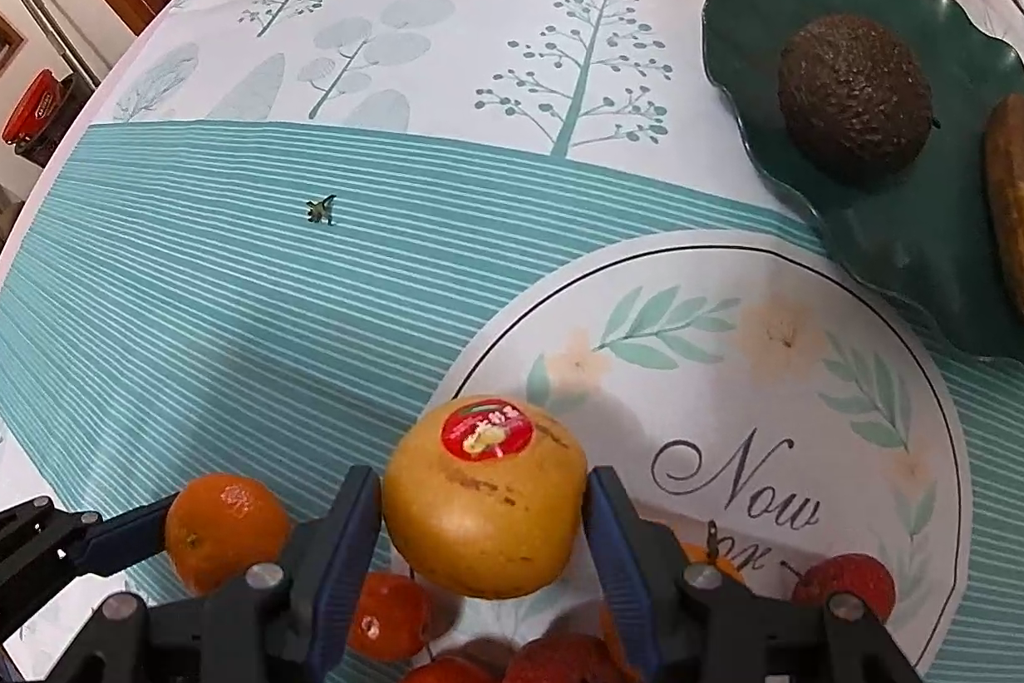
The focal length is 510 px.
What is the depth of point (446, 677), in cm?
11.7
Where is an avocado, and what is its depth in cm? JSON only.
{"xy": [853, 105], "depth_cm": 11.7}
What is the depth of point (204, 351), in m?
0.196
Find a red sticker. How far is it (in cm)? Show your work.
Position in the image: (488, 432)
Opposite edges: (441, 435), (531, 423)
Apparent size = √((531 - 441)² + (435 - 423)²) = 91 px
True size ≈ 2.0 cm
Depth = focal length · true size / apparent size = 510 · 2.0 / 91 = 11.2 cm
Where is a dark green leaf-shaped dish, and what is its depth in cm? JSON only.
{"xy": [745, 15], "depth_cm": 17.0}
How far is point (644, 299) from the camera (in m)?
0.162
